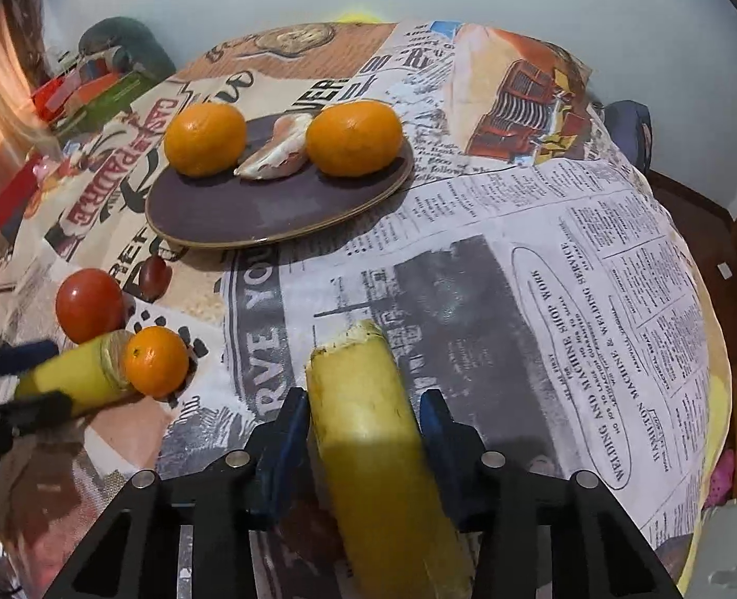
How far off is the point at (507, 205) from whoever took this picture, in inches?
7.1 inches

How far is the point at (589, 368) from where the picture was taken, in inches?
5.0 inches

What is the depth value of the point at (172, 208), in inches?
7.5 inches

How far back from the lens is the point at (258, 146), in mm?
241 millimeters

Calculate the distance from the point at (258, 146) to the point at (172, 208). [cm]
9.3 centimeters

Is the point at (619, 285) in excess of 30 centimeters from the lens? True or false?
False

